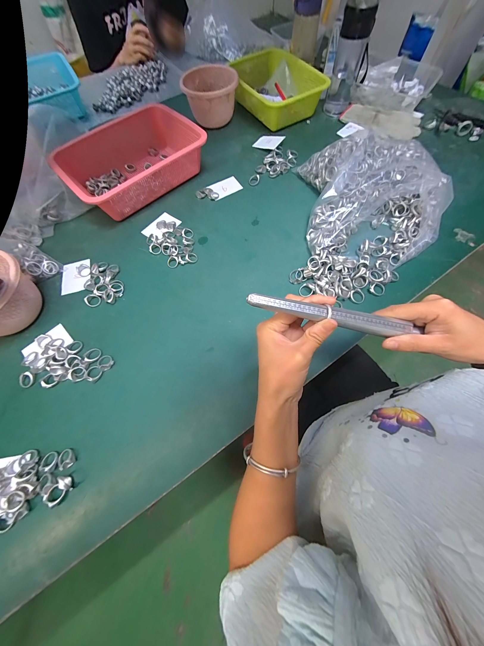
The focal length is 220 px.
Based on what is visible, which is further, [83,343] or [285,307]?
[83,343]

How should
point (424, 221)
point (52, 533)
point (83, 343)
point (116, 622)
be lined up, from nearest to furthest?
point (52, 533), point (83, 343), point (424, 221), point (116, 622)

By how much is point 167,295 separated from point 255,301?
27.0 cm

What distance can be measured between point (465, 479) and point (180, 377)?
1.056 ft

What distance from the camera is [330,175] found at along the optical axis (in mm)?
453

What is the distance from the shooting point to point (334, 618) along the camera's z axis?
0.127 meters

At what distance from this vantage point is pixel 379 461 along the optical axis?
0.174 metres

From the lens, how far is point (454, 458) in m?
0.152

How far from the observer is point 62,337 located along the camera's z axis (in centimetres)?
39.4

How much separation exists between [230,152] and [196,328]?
509mm

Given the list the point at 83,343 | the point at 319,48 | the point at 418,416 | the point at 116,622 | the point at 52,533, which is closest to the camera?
the point at 418,416

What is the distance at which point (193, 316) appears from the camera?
0.398 m

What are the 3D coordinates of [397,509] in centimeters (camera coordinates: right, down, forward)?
(10.0, 12.0, 14.3)

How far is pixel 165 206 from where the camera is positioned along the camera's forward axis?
51.8 centimetres

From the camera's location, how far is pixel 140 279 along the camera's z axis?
43.9cm

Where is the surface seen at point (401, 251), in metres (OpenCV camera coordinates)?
(0.295, -0.132, 0.410)

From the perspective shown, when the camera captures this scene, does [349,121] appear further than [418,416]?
Yes

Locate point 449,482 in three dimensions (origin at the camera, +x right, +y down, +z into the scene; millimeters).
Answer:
(135, 104, 145)

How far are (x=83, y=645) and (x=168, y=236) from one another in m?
1.301

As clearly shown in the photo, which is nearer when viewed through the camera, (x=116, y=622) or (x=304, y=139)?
(x=304, y=139)

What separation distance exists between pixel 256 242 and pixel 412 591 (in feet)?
1.516

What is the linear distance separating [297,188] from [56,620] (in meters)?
1.546

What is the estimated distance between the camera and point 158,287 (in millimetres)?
428
